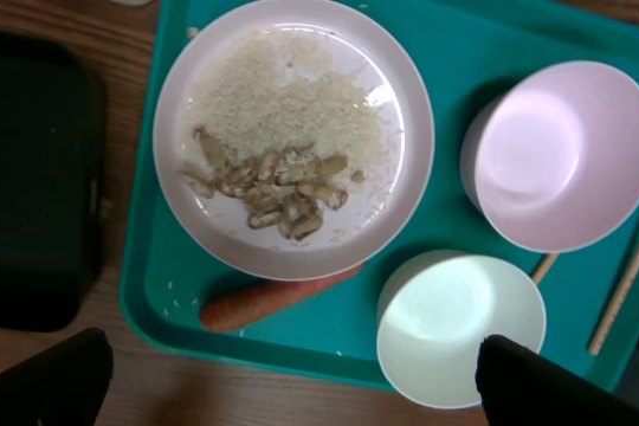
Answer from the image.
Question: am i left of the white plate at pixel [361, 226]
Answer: yes

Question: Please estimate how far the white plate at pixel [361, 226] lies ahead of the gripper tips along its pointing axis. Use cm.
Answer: 18

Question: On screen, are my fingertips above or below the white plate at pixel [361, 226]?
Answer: below

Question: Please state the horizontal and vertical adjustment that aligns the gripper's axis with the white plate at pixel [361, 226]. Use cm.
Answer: right by 5 / down by 6

